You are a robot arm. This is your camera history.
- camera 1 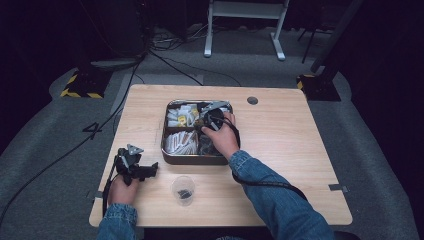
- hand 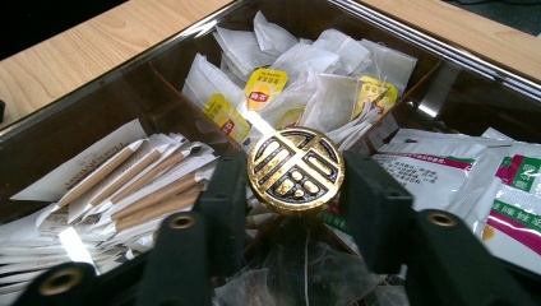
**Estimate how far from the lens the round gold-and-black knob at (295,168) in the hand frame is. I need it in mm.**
88

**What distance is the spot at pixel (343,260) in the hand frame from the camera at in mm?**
103

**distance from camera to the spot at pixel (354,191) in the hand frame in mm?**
83

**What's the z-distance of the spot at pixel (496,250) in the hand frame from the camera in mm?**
114

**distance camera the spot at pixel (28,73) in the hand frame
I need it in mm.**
256

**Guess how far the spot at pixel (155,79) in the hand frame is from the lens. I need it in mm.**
169

